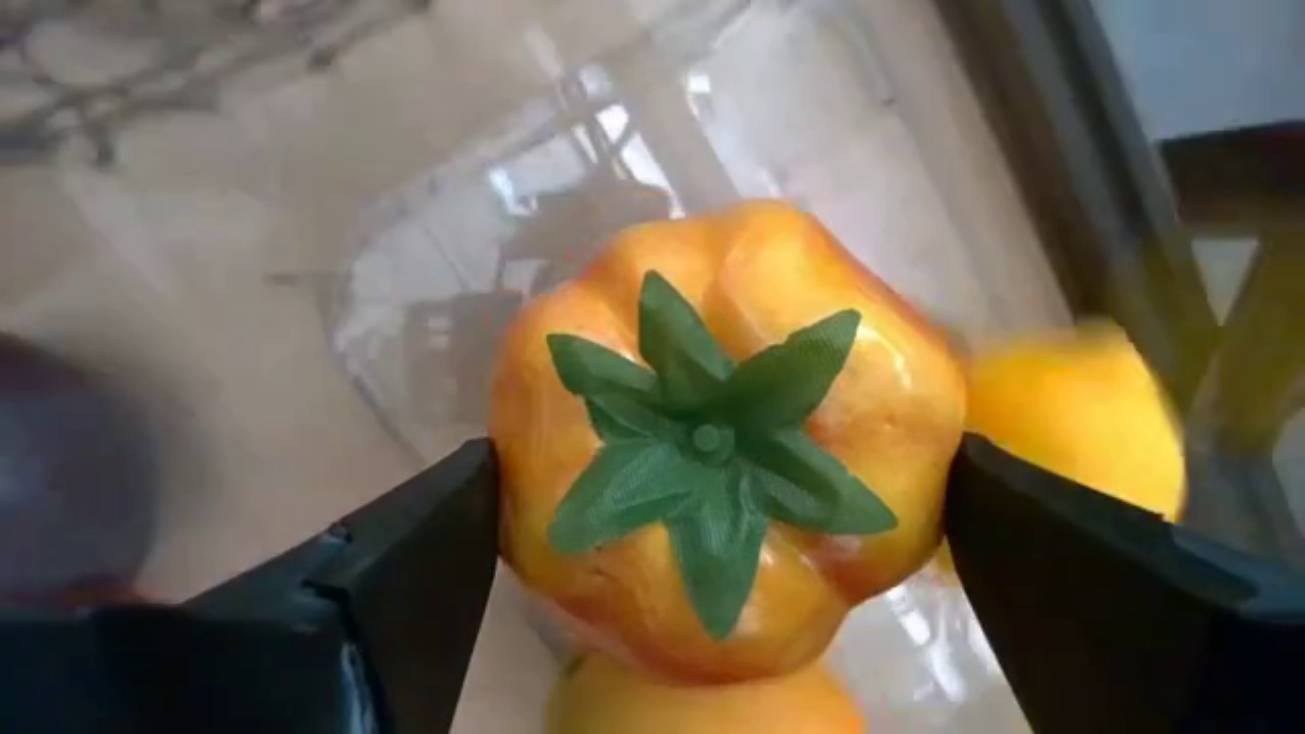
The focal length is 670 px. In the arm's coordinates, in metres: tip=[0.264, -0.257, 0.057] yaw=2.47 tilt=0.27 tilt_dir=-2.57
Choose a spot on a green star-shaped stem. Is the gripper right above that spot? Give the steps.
Green star-shaped stem: at (726, 474)
Spot straight below the gripper: (720, 480)
Error right in the image ≈ -0.002 m
Error up in the image ≈ 0.005 m
Image right, in the arm's axes = (cos(yaw), sin(yaw)) = (cos(2.47), sin(2.47)) = (-0.783, 0.622)
Image up, in the arm's axes = (-sin(yaw), cos(yaw)) = (-0.622, -0.783)
Move = error right × image right + error up × image up = -0.002 × (-0.783, 0.622) + 0.005 × (-0.622, -0.783) = (-0.002, -0.005) m
New position = tip + move = (0.264, -0.257) + (-0.002, -0.005) = (0.262, -0.262) m
Distance to move = √((-0.002)² + (-0.005)²) = 0.005 m
Lined up (within 0.02 m)? 0.005 < 0.02, so yes
